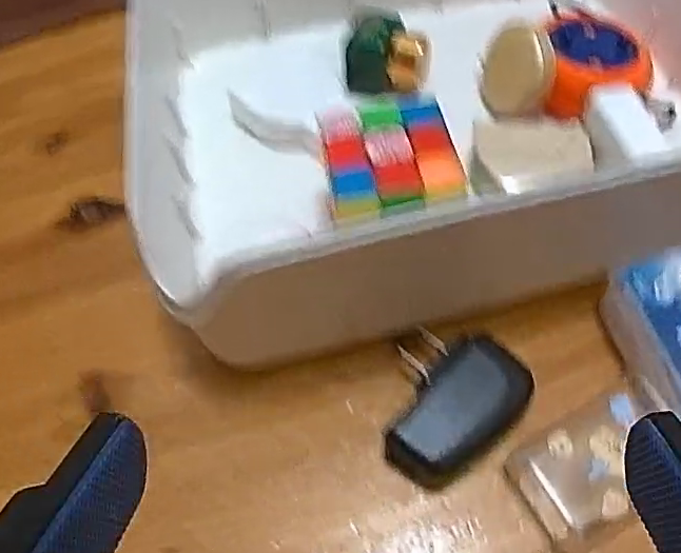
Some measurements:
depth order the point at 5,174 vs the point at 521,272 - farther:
point at 5,174
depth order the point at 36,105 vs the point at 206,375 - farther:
point at 36,105
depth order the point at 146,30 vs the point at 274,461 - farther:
point at 146,30
